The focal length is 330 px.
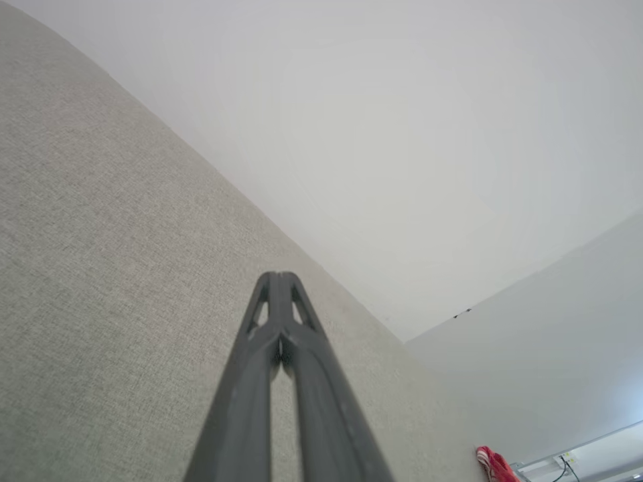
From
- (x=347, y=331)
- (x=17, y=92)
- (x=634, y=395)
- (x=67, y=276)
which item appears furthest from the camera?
(x=634, y=395)

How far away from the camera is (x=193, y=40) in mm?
509

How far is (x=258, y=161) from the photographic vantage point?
63.1cm

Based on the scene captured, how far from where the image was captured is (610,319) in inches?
37.88

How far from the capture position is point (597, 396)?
1.183 metres

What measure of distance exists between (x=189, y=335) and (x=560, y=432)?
1.588m

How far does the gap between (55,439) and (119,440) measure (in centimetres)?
3.1

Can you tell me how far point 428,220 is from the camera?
0.737 m

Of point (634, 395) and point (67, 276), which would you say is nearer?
point (67, 276)

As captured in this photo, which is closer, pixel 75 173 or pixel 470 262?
pixel 75 173

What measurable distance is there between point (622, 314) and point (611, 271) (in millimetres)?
190

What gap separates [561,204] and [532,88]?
0.273 metres

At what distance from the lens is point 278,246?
1.451 feet

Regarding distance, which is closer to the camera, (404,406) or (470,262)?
(404,406)

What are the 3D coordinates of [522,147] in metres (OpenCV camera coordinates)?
(0.377, -0.178, 0.656)

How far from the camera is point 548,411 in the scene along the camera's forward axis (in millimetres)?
1218

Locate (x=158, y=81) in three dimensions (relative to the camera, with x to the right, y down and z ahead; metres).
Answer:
(-0.283, -0.281, 0.532)

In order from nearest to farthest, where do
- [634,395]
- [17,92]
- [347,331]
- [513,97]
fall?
[17,92]
[347,331]
[513,97]
[634,395]

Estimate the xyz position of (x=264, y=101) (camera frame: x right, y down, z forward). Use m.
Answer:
(-0.102, -0.252, 0.572)

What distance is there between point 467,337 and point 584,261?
32.9 cm

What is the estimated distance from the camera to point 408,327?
0.920 m

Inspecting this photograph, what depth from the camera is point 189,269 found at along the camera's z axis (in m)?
0.269

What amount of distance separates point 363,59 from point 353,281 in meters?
0.483
